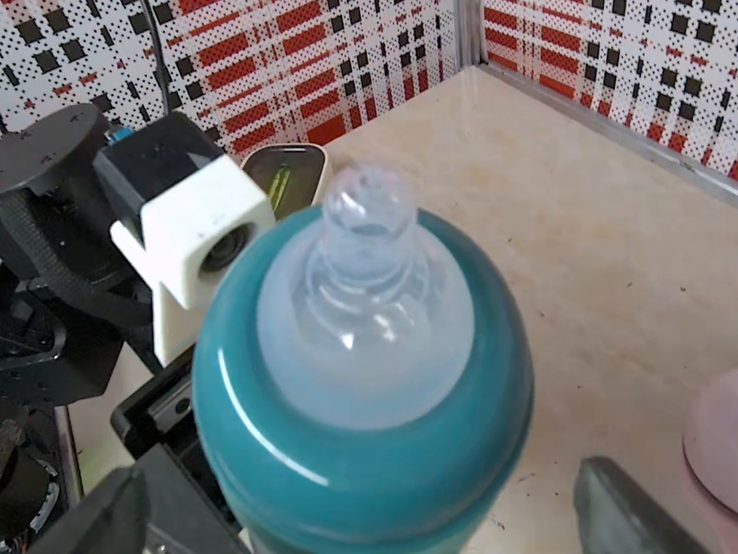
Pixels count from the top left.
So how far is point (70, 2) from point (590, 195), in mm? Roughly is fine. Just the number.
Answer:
636
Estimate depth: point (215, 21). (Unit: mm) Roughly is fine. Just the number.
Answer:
650
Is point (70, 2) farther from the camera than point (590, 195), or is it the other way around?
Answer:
point (590, 195)
